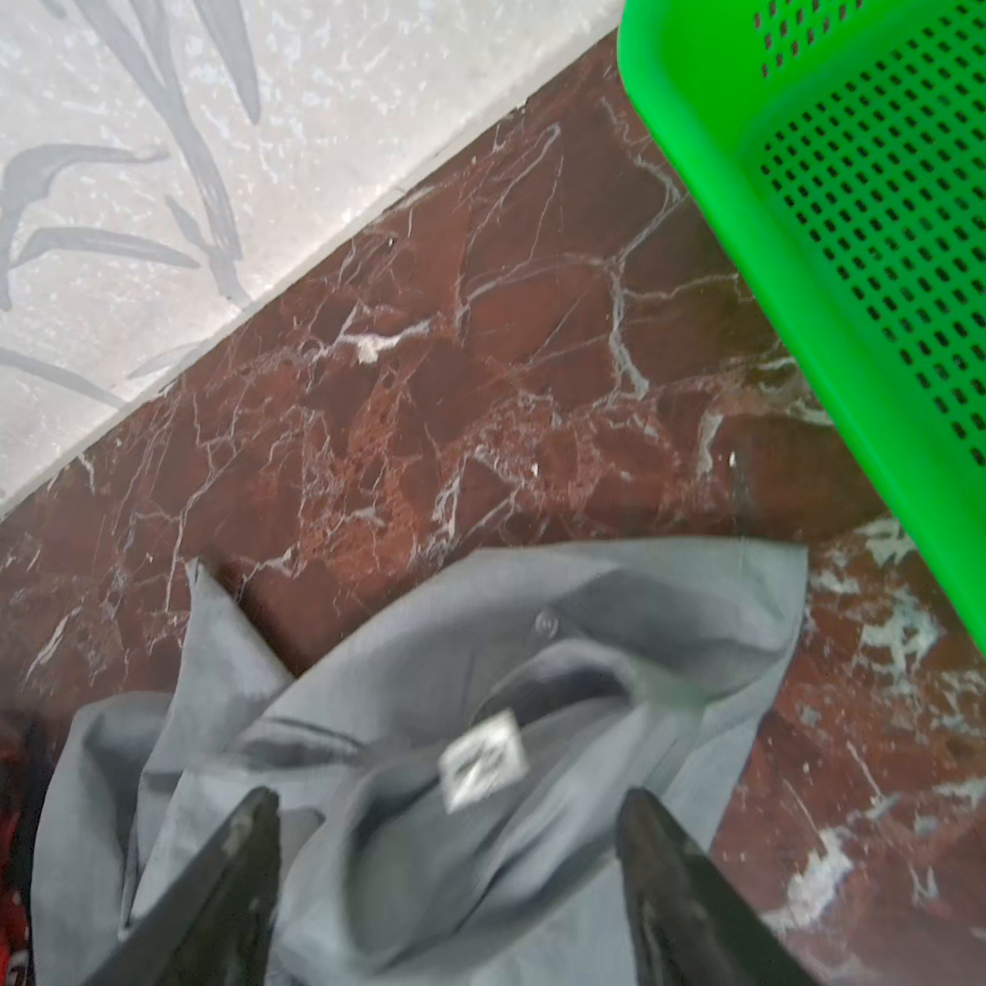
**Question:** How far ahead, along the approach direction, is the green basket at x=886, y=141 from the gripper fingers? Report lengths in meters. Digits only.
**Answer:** 0.23

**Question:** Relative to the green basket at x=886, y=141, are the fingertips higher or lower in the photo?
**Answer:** lower

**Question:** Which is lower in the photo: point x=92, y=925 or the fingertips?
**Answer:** point x=92, y=925

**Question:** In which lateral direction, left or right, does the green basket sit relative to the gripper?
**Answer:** right

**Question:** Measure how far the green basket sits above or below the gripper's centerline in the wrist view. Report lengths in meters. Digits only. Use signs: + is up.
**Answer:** 0.11

